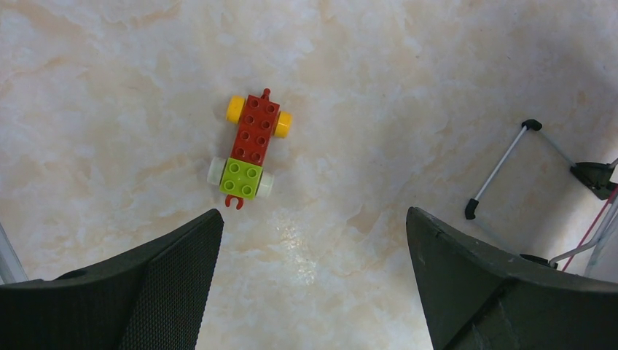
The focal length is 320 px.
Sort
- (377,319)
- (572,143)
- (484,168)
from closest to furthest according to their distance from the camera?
(377,319), (484,168), (572,143)

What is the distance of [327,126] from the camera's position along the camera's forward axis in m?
0.346

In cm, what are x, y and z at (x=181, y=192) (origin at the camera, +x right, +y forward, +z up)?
(-13.4, 31.5, -1.7)

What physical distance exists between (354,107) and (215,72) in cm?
15.2

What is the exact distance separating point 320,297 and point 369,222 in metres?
0.100

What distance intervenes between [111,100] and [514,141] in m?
0.462

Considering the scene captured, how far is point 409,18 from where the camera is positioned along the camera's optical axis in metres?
0.365

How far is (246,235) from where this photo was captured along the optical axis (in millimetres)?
330

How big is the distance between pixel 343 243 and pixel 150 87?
0.841ft

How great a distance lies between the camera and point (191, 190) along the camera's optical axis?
31.7cm

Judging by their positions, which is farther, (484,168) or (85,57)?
(484,168)

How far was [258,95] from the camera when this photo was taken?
32.9cm

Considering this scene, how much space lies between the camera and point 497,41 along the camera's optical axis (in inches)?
15.44

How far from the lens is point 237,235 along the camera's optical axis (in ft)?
1.077

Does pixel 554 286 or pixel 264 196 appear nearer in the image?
pixel 554 286

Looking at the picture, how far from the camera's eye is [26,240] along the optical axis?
28.7cm

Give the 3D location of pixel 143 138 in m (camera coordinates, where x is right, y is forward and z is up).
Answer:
(-0.167, 0.306, 0.035)

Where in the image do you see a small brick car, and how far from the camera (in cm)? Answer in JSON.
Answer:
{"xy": [251, 149], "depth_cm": 30.1}
